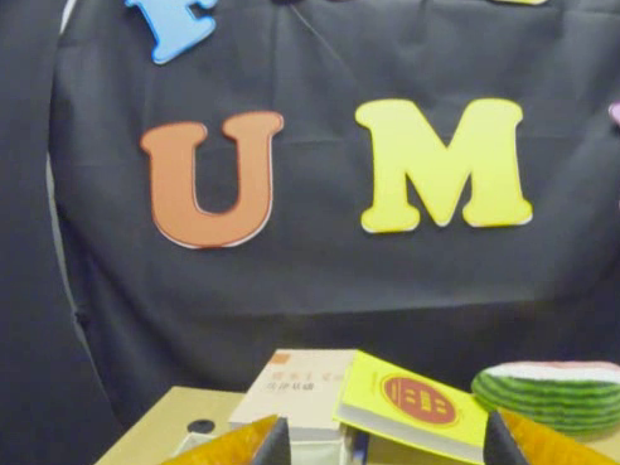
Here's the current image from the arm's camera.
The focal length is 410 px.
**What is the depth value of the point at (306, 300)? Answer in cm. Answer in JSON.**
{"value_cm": 81.6}

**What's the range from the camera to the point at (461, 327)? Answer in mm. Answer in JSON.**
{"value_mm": 755}

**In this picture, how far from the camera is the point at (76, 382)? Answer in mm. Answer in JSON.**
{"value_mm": 822}

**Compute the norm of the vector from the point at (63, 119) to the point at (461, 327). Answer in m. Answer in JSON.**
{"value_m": 1.115}

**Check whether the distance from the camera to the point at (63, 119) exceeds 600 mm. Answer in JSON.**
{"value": true}

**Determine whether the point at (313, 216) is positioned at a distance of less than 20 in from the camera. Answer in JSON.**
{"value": false}

